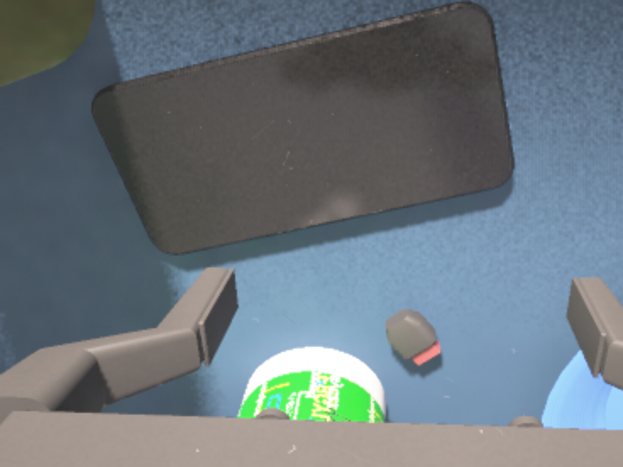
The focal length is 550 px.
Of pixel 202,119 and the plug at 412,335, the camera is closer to pixel 202,119.
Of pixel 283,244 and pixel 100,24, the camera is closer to pixel 100,24.
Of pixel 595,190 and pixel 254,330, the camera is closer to pixel 595,190.
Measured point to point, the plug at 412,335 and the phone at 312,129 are 0.102m apart.
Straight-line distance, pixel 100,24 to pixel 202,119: 0.049m.
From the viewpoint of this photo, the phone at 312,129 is 0.204m away.
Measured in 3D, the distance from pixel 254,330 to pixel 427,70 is 0.145m.
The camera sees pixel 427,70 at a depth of 0.187m.
